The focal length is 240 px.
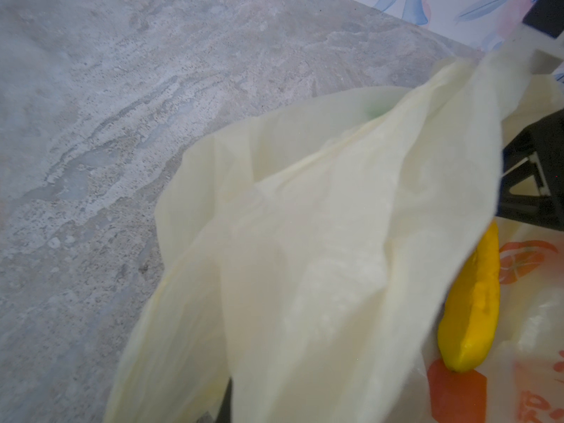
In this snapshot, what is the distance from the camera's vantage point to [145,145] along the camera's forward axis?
0.168 m

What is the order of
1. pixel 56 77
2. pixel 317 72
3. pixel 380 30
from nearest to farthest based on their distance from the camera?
pixel 56 77 < pixel 317 72 < pixel 380 30

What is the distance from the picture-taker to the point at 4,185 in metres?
0.124

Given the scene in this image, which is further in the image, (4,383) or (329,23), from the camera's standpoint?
(329,23)

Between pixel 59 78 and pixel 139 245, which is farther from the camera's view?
pixel 59 78

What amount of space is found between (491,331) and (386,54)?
1.140ft

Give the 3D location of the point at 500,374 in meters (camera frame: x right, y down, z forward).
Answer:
(0.142, 0.100, 0.170)

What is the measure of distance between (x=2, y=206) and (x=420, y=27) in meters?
0.609

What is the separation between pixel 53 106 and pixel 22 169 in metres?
0.051

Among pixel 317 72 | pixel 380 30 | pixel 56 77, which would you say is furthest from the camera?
pixel 380 30

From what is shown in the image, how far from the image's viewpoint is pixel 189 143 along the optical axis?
0.183m

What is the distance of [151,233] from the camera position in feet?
0.475

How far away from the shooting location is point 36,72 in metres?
0.159

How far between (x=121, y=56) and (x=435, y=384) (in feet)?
1.126

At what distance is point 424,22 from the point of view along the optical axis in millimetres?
486

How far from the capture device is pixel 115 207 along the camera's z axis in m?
0.142

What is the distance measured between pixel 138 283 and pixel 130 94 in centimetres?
14.3

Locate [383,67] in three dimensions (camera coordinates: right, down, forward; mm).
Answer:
(138, -187, 348)

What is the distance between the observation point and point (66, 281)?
0.387 feet

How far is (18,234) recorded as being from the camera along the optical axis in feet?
0.385

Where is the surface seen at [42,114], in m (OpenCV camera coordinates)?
(-0.167, -0.064, 0.149)

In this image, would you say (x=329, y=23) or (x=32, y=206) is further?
(x=329, y=23)

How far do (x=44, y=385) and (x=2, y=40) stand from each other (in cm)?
23.0
